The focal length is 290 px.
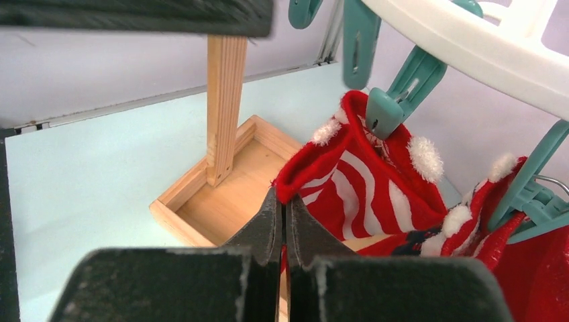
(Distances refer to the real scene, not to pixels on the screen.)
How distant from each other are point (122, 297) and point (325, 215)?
0.15 m

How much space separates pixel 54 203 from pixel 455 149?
68.8 centimetres

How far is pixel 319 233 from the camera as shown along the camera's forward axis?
87mm

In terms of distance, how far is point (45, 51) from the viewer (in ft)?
1.51

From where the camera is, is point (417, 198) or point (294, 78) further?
point (294, 78)

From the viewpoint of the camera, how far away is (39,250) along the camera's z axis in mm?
387

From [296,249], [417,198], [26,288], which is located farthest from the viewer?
[26,288]

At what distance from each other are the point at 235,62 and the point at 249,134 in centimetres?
21.8

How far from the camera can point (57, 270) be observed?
0.38m

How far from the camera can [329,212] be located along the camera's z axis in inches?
6.97

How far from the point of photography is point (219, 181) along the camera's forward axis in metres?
0.47

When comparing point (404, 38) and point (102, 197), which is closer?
point (102, 197)

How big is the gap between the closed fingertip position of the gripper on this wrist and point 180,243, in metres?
0.33

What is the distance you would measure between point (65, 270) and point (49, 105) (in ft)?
1.07

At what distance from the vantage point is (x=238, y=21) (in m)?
0.09

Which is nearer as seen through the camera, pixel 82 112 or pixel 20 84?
pixel 20 84

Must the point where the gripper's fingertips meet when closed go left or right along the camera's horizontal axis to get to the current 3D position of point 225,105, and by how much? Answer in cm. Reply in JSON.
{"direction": "left", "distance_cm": 7.3}

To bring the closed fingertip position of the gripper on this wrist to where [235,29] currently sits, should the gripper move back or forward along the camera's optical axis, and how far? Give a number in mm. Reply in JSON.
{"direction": "back", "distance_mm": 63}

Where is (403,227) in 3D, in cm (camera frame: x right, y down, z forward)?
(6.3, 3.6, 15.6)

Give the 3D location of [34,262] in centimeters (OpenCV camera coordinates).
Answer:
(-33.3, 13.4, 37.8)

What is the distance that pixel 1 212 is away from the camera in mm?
409

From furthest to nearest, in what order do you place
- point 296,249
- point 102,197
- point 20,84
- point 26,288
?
point 20,84 → point 102,197 → point 26,288 → point 296,249

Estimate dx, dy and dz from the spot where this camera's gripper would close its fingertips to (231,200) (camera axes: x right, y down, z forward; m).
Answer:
(-0.088, 0.048, 0.321)

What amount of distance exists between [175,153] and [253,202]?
0.545 ft

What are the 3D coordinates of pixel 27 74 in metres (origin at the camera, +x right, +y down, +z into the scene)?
(-0.431, -0.144, 0.476)

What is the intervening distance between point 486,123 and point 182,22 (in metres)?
0.55

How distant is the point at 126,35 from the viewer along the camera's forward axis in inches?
19.87
